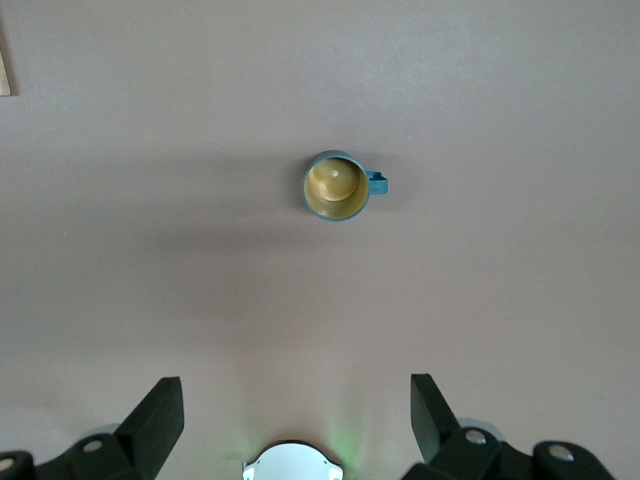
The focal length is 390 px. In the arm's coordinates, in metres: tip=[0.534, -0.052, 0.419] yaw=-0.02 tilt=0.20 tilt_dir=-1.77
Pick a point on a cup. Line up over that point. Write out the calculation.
Cup: at (338, 185)
Going straight down, the gripper lands at: (322, 195)
Offset right in the image ≈ 0.024 m
Offset up in the image ≈ 0.013 m
Image right, in the arm's axes = (cos(yaw), sin(yaw)) = (cos(-0.02), sin(-0.02)) = (1.000, -0.020)
Image up, in the arm's axes = (-sin(yaw), cos(yaw)) = (0.020, 1.000)
Move = offset right * image right + offset up * image up = 0.024 * (1.000, -0.020) + 0.013 * (0.020, 1.000) = (0.024, 0.013) m
Goal = tip + move = (0.534, -0.052) + (0.024, 0.013) = (0.558, -0.039) m
Length of the move = sqrt(0.024^2 + 0.013^2) = 0.027 m
Lined up already (within 0.02 m)? 0.027 >= 0.02, so no
